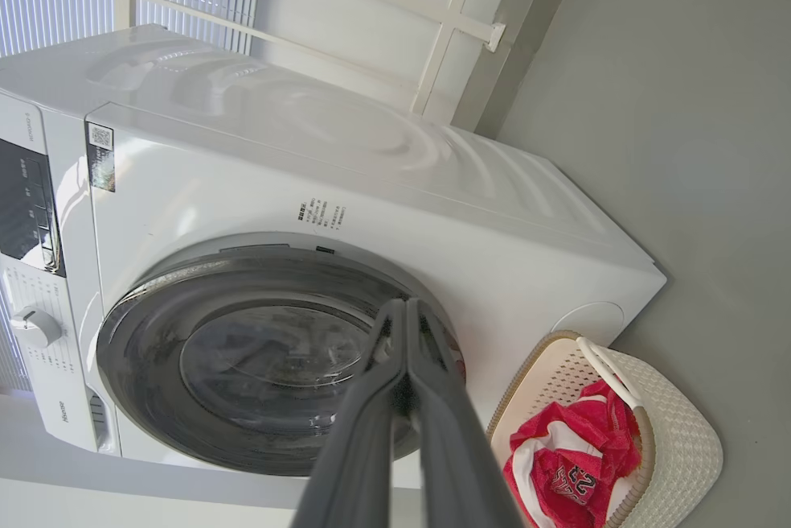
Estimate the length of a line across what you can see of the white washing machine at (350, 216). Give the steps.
Actual size ≈ 92.3 cm
Opposite edges: (6, 303), (552, 166)
Apparent size = √((552 - 6)² + (303 - 166)²) = 563 px
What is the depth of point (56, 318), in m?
0.483
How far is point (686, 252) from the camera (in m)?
0.533
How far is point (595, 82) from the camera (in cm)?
79.5
